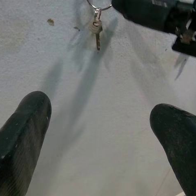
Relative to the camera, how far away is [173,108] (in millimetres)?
88

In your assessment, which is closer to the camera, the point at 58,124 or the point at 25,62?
the point at 25,62

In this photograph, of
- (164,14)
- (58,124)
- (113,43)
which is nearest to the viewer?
(164,14)

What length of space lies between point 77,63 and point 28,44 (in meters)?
0.071

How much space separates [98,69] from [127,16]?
0.312ft

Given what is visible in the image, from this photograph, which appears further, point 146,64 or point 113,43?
point 146,64

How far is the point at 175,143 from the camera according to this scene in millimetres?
81

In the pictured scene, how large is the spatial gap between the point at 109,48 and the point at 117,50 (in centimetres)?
1.5

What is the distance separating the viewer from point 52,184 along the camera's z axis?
0.369 m

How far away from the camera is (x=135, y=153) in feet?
1.487

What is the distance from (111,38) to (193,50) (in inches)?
4.56

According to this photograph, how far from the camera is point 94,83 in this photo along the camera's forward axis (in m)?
0.274

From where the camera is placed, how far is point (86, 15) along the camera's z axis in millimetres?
210

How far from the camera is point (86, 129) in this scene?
1.064 feet

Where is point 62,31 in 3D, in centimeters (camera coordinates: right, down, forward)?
(-4.5, -8.4, 20.9)

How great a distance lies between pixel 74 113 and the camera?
29.1 centimetres

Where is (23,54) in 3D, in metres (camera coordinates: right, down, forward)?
(-0.092, -0.054, 0.201)
